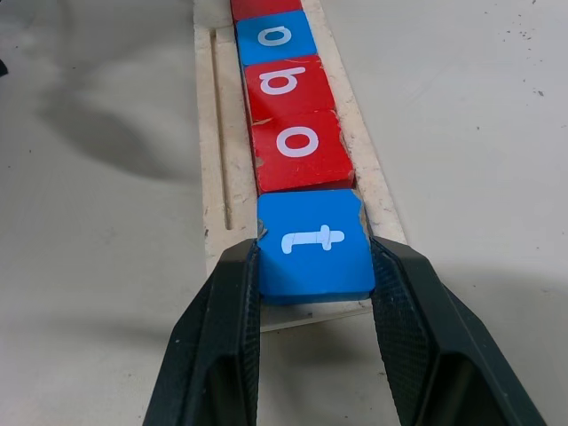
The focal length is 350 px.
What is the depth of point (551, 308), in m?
0.095
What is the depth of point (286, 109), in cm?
12.3
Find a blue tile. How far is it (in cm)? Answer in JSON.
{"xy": [314, 246], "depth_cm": 9.2}
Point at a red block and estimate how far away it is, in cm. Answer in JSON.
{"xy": [300, 154], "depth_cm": 11.3}
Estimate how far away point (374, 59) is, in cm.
14.7
